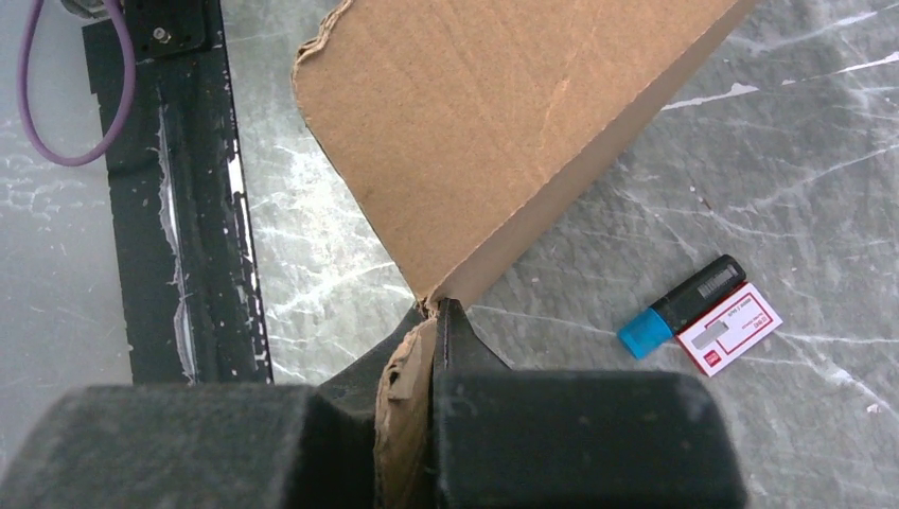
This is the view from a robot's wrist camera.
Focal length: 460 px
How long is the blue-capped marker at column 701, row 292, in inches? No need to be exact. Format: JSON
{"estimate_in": 4}
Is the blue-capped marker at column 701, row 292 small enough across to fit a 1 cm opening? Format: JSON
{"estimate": false}
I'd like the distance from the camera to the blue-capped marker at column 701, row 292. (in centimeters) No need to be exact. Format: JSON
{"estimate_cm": 34}
